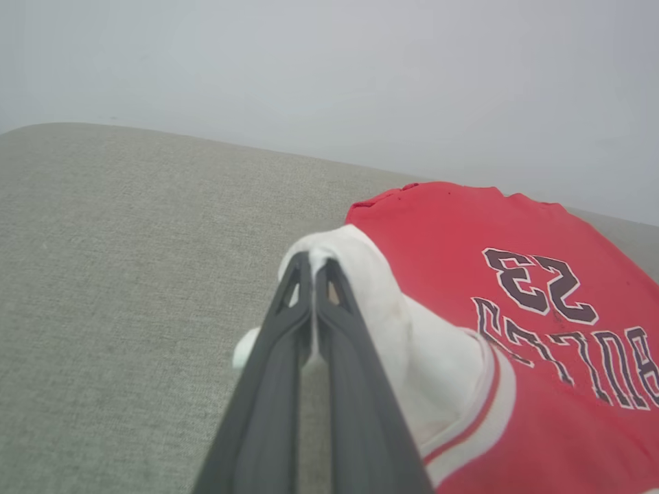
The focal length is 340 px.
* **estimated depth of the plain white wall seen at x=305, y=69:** 54.1 centimeters
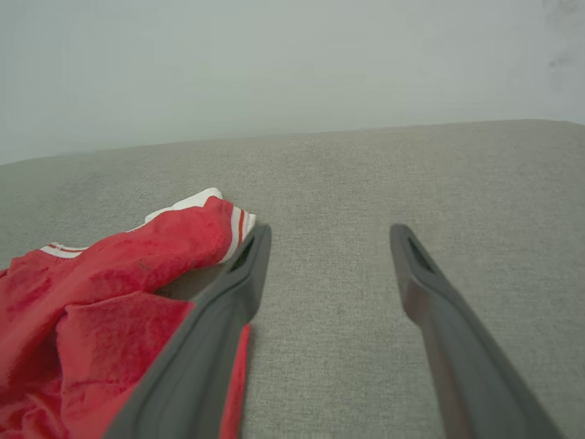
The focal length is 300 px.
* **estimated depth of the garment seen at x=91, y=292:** 20.0 centimeters
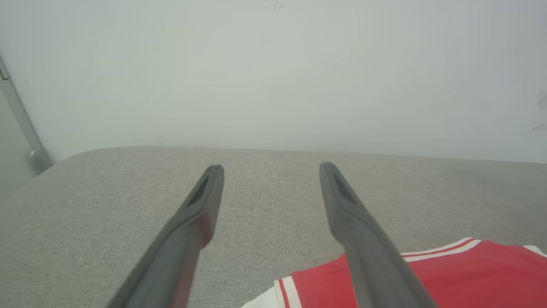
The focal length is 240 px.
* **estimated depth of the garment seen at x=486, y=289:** 19.8 centimeters
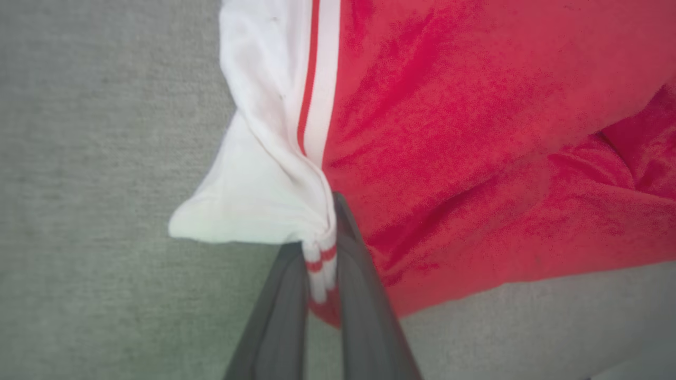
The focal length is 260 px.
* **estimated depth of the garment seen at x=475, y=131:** 12.9 centimeters
